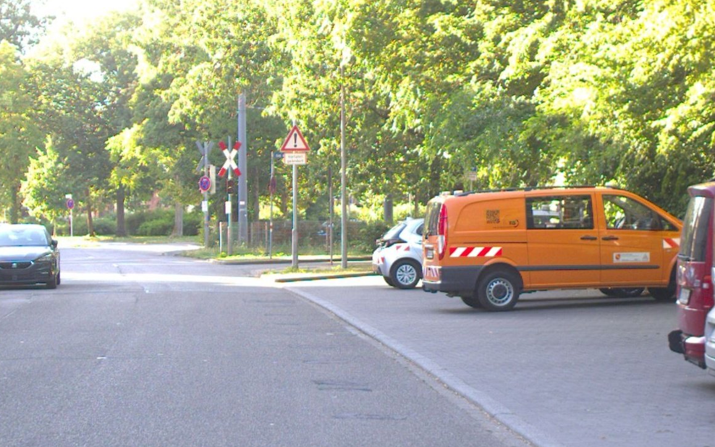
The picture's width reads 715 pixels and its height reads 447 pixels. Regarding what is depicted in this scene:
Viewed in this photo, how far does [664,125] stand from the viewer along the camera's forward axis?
1506 inches

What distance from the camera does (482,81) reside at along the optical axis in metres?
44.6

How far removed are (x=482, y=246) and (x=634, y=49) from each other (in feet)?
15.1

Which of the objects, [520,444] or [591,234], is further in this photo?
[591,234]

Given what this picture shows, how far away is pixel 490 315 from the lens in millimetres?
31769

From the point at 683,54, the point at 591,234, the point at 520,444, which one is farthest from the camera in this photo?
the point at 591,234

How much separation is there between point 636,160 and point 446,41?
863 centimetres

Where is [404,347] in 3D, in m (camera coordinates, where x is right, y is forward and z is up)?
(0.58, 26.15, -1.51)

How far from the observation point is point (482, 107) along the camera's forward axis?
139 feet

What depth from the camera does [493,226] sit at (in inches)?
1344

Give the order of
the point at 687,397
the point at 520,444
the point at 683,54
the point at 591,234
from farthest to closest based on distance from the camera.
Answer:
the point at 591,234 → the point at 683,54 → the point at 687,397 → the point at 520,444

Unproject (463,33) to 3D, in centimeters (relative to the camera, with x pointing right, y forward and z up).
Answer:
(231, 4655, 413)

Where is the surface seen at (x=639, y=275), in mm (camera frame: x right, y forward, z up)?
(4556, 34455, -839)

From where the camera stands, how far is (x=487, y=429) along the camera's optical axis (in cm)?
1570

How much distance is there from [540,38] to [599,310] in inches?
333

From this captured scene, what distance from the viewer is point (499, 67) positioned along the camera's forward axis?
4495cm

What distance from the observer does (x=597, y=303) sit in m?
34.1

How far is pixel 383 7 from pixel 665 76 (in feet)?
49.1

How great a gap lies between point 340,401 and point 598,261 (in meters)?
16.9

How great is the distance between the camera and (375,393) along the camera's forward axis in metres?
18.9

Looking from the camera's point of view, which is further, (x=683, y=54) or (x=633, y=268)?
(x=633, y=268)

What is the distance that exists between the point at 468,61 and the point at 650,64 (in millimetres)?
8274
